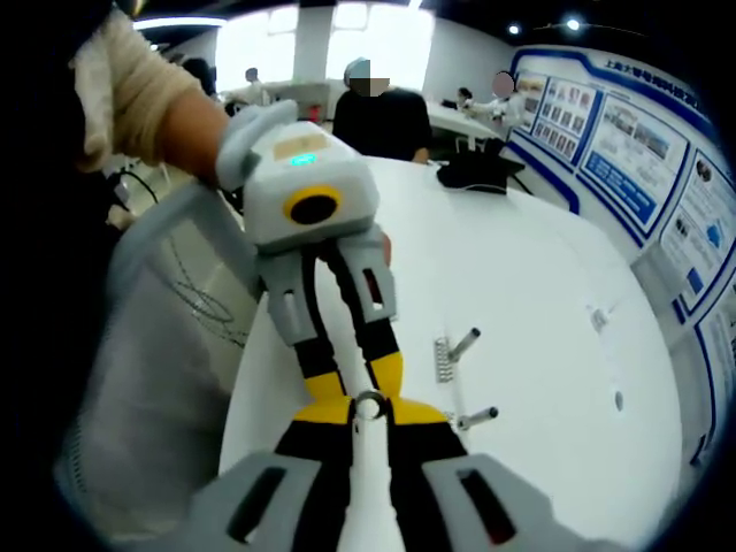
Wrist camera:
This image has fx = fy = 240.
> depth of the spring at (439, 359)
About 25.9 cm.
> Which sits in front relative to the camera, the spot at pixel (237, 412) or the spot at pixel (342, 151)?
The spot at pixel (342, 151).
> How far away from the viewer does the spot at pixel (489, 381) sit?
About 24.6 cm.
